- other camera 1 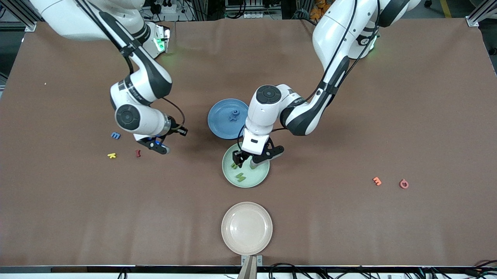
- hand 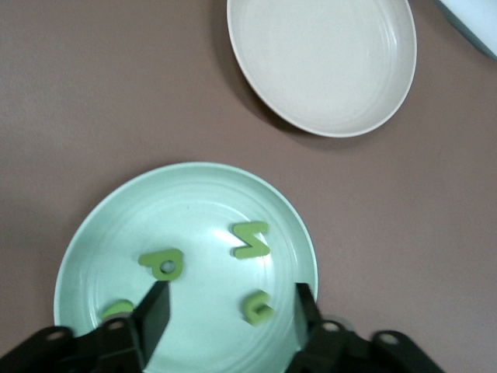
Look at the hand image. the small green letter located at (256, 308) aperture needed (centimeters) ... 2.3
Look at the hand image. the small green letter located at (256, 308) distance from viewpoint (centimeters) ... 25.8
